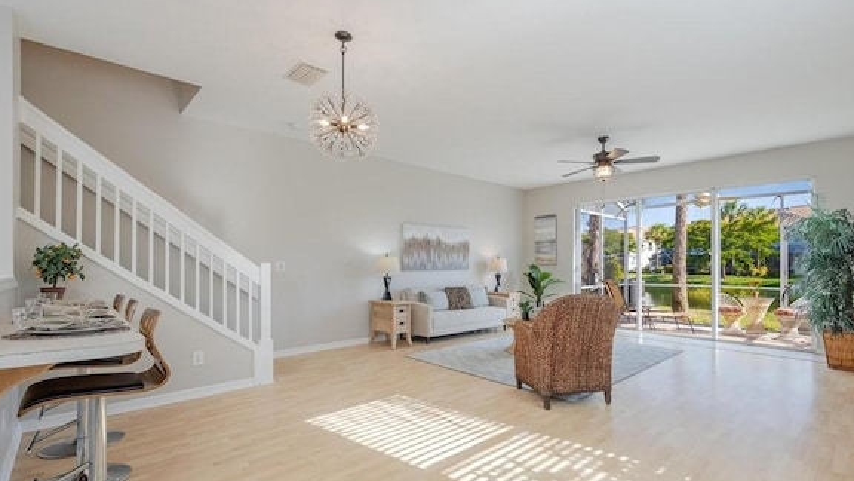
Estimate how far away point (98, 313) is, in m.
2.08
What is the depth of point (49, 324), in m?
1.67
